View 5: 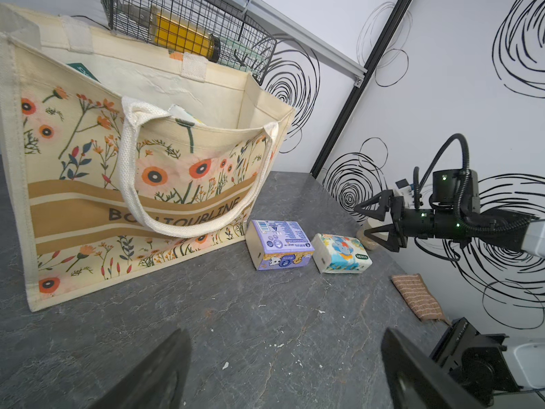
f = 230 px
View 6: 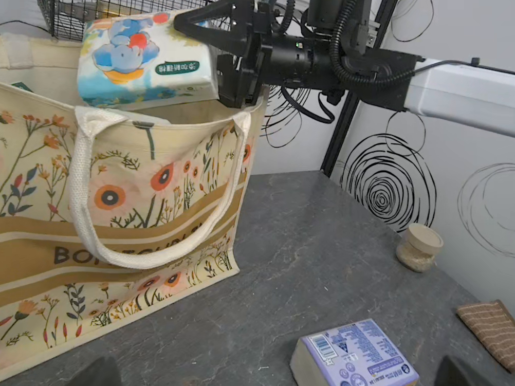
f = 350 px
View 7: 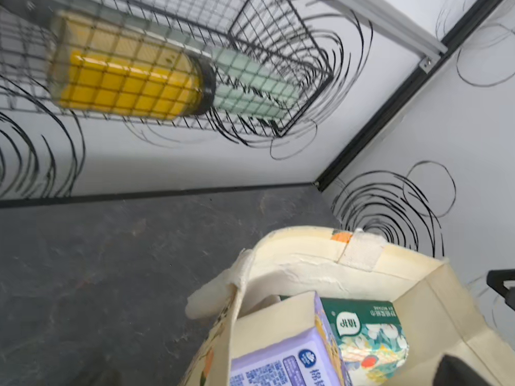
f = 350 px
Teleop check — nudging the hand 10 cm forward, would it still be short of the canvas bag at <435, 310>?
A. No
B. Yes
B
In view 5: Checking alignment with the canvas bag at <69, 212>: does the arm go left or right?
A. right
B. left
B
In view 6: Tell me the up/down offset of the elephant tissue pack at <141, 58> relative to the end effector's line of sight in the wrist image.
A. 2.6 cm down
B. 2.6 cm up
B
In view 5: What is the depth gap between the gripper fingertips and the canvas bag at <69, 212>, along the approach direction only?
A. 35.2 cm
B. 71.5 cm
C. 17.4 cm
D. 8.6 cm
C
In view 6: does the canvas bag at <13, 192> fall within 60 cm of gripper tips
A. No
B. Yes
B
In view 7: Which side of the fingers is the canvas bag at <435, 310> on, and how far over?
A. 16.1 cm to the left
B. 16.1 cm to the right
B
